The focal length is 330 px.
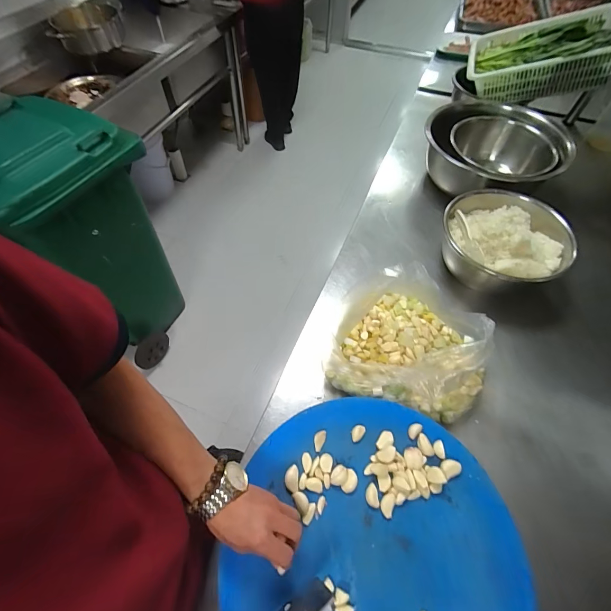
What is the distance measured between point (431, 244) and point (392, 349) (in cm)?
35.1

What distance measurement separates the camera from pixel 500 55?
963mm

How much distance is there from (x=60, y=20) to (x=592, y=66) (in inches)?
74.21

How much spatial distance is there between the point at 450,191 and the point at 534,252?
0.297 metres

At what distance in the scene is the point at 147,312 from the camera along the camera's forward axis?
1329mm

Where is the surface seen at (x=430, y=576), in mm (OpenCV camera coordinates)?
(167, 363, 448)

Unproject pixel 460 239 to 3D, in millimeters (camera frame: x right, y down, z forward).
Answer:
(347, -149, 742)

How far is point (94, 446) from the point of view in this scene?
29.0 cm

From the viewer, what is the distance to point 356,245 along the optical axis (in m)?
0.846

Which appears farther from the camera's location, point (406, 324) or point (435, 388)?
point (406, 324)

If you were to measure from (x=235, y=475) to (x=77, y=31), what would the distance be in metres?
1.841

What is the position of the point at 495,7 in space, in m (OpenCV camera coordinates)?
(0.824, -1.293, 1.425)

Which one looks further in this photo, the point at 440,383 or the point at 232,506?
the point at 440,383

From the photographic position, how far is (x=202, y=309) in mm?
1841

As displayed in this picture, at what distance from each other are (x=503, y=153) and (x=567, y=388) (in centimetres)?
64.9

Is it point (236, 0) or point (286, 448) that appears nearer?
point (286, 448)

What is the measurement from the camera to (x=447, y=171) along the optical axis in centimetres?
87.3

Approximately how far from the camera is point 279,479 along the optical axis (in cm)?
50.3

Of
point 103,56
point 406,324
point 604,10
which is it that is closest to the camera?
point 406,324

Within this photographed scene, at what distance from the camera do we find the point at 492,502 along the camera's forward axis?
1.601 ft

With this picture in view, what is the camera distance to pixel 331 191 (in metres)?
2.168

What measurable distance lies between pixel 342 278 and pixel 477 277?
29.8cm

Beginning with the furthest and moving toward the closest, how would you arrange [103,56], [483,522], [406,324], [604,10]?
[103,56] → [604,10] → [406,324] → [483,522]
